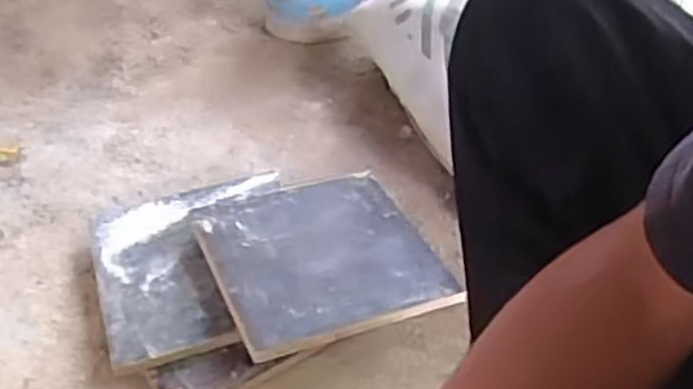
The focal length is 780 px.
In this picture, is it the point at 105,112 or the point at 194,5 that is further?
the point at 194,5

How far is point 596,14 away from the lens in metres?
0.507

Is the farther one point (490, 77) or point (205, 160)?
point (205, 160)

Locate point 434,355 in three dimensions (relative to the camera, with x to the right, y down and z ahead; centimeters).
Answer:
(9.5, 17.4, 84.4)

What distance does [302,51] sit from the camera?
1291 millimetres

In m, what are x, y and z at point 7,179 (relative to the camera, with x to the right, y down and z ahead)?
(-0.464, -0.020, 1.066)

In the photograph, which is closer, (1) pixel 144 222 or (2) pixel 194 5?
(1) pixel 144 222

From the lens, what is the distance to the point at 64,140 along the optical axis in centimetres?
112.7

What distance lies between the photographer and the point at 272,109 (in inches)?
45.80

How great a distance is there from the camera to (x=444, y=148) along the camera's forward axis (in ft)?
3.326

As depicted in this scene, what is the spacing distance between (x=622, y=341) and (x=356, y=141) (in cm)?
77.7

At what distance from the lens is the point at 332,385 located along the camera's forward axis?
81.7 centimetres

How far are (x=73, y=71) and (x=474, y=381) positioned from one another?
1.056 meters

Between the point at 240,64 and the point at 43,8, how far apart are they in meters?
0.393

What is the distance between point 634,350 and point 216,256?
1.900 feet

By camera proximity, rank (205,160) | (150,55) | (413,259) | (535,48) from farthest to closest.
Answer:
(150,55) > (205,160) > (413,259) > (535,48)

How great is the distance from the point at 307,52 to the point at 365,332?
591mm

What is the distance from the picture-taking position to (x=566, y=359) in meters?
0.358

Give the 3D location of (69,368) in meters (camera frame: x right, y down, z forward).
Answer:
(-0.299, 0.188, 0.841)

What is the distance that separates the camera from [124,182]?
106.8 cm

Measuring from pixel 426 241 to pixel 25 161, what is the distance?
574 mm

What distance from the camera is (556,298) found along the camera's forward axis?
372 mm

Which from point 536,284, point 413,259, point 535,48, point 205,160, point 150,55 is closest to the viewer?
point 536,284
